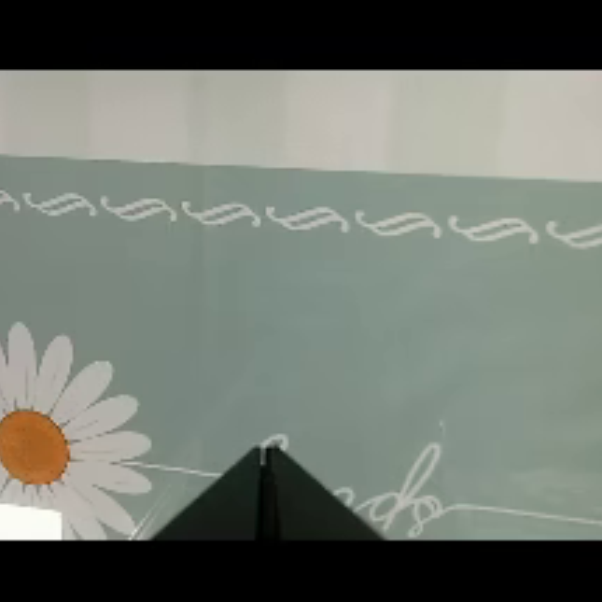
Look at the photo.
Operator: For this image, determine the depth of the point at (68, 348). I need it in m. A rough figure will do.
Robot: 0.29
Operator: Estimate the distance from the camera to the point at (116, 166). I need it in m. A rough figure will do.
Robot: 0.27
Operator: Estimate depth: the point at (172, 393). I need it in m. A rough figure will do.
Robot: 0.29
Operator: Calculate the distance from the point at (68, 348) to the point at (172, 393). I need it in m. A rough figure will do.
Robot: 0.05
Operator: Let me know whether the point at (581, 278) is farther from the camera than 0.2 m. Return a boolean.
Robot: true
Operator: distance from camera to the point at (362, 169) in m? A rough figure will do.
Robot: 0.26
